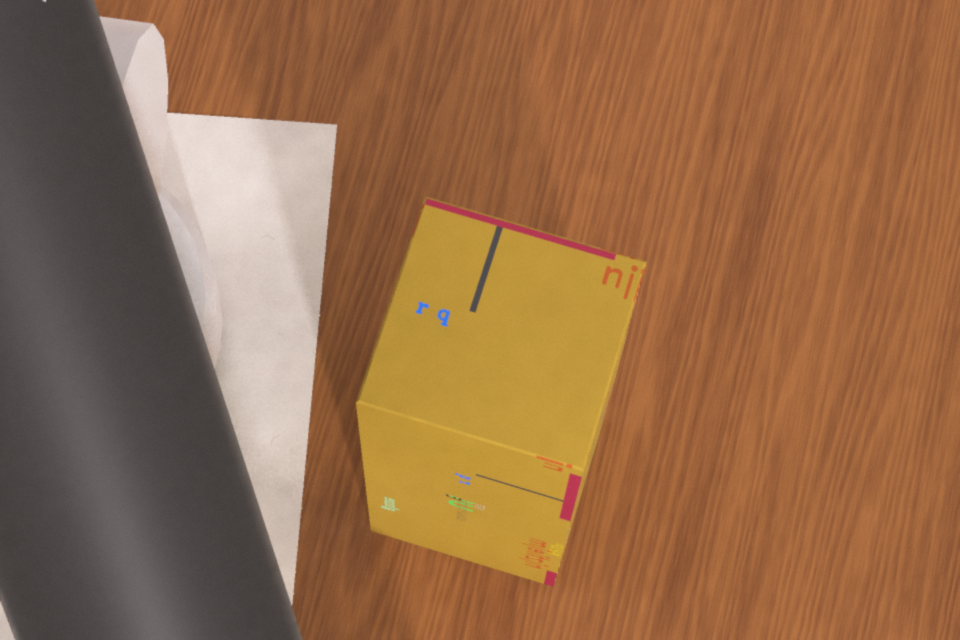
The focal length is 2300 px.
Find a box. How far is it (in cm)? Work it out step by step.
Location: (491, 387)
Edges: (372, 355), (601, 424)
Size in the image = sqrt((601 - 372)^2 + (424 - 355)^2) = 239 px
Actual size: about 7.6 cm
Depth = focal length * actual size / size in the image = 2300 * 7.6 / 239 = 73.1 cm
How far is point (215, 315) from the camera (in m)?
0.901
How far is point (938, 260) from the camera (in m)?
0.947
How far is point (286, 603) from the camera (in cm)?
68.5
